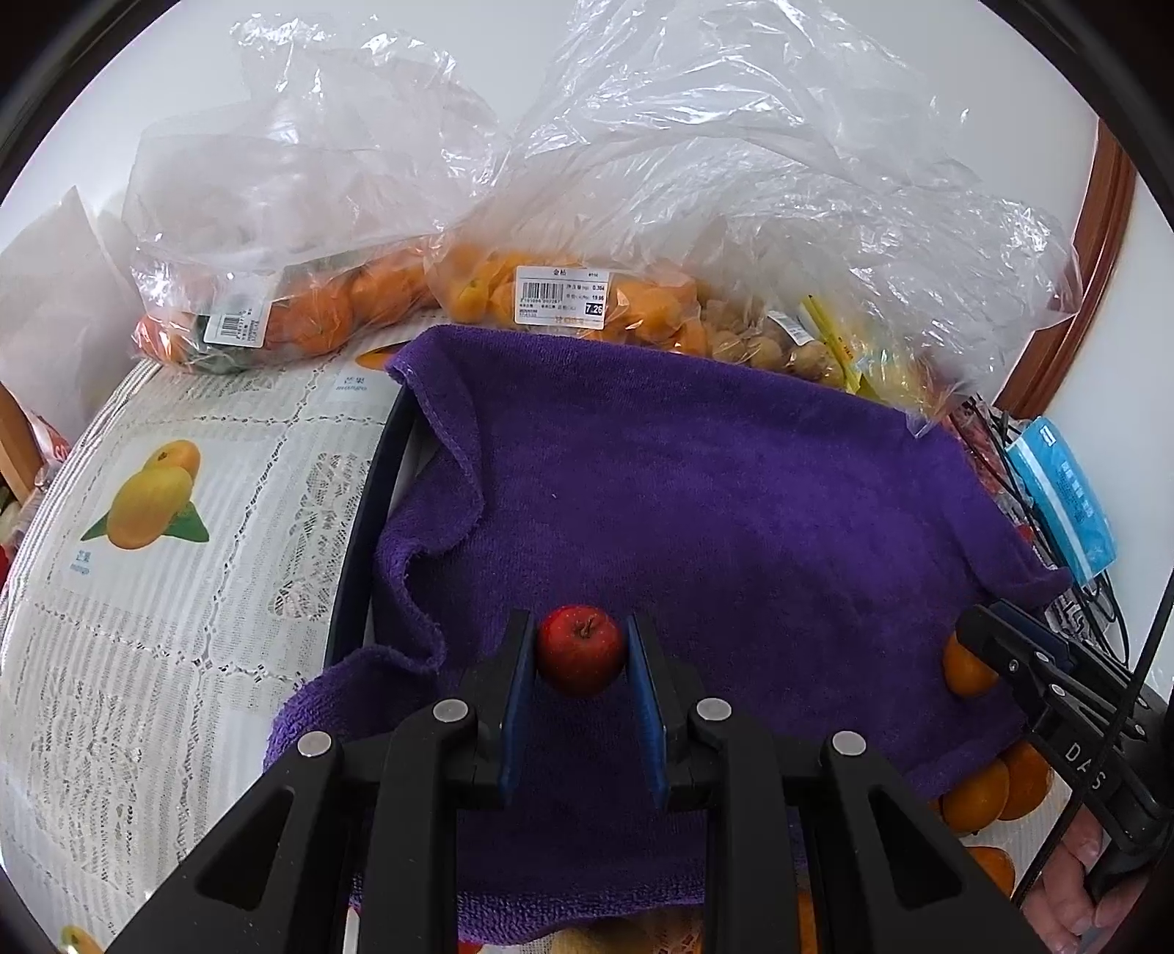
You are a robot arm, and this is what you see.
- To slip past the purple towel seen at x=805, y=551 without contact, should the gripper travel along the right or left part of the frame?
1) left
2) right
- 1) left
- Which way should the gripper drift, left or right, to bump into the purple towel seen at x=805, y=551?
1) right
2) left
- 1) right
